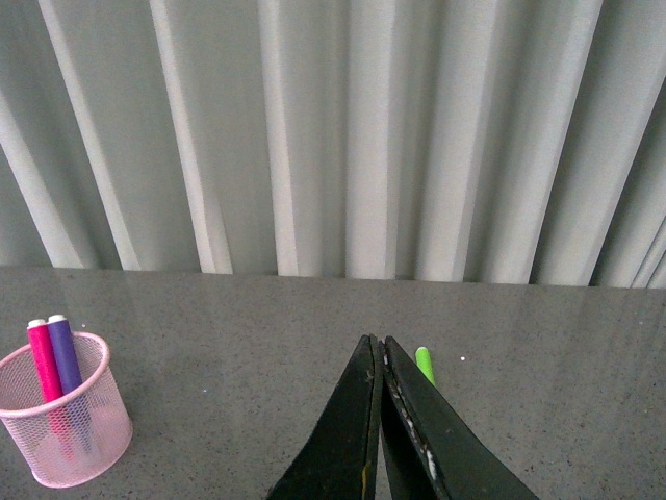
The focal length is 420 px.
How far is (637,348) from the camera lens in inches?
19.51

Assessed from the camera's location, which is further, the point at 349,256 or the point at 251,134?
the point at 349,256

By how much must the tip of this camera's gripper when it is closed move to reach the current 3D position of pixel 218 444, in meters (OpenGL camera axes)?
(-0.115, -0.154, -0.283)

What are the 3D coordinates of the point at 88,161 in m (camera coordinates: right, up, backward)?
(-0.371, 0.141, -0.624)

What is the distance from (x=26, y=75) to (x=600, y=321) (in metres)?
0.823

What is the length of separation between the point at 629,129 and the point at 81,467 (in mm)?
667

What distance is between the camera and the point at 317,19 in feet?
1.603

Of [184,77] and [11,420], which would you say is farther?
[184,77]

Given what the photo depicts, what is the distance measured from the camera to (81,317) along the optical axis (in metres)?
0.560

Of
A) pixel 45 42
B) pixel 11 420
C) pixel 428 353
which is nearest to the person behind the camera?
pixel 11 420

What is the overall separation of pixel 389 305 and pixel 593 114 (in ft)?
1.158

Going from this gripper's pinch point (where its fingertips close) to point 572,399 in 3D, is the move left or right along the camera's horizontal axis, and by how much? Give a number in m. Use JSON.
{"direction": "right", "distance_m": 0.240}

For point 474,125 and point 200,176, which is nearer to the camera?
point 474,125

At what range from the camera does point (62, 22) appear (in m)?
0.466

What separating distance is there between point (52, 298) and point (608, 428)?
71.4cm

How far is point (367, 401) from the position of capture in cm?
7.5

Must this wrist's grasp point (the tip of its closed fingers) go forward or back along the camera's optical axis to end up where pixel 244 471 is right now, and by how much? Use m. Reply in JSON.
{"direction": "forward", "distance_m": 0.259}

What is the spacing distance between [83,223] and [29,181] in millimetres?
99

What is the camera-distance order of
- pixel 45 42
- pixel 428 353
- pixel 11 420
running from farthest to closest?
pixel 45 42 → pixel 428 353 → pixel 11 420

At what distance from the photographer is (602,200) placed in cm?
54.2

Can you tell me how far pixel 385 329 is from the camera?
0.531m

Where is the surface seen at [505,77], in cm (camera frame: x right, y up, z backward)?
(21.3, 22.1, -51.1)

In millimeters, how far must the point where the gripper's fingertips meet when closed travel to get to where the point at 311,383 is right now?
368

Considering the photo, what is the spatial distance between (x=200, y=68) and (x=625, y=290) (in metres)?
0.663

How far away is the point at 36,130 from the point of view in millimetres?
566

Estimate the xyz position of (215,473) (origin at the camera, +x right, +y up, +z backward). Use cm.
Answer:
(-10.2, -19.0, -35.8)

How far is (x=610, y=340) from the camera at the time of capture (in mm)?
510
